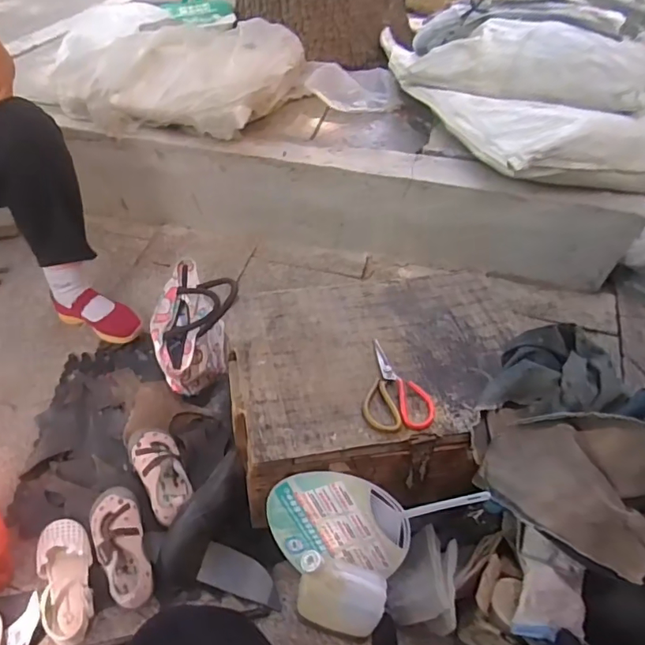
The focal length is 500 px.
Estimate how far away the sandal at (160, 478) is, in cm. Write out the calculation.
Edges: (132, 436), (172, 524)
Real span ≈ 16.3 cm
Span in pixels = √((172 - 132)² + (524 - 436)²) = 97 px
Depth = focal length · real span / span in pixels = 500 · 16.3 / 97 = 84.0 cm
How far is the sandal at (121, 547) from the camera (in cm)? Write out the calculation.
Edges: (108, 489), (133, 609)
Real span ≈ 19.2 cm
Span in pixels = √((133 - 108)² + (609 - 489)²) = 123 px
Depth = focal length · real span / span in pixels = 500 · 19.2 / 123 = 78.0 cm
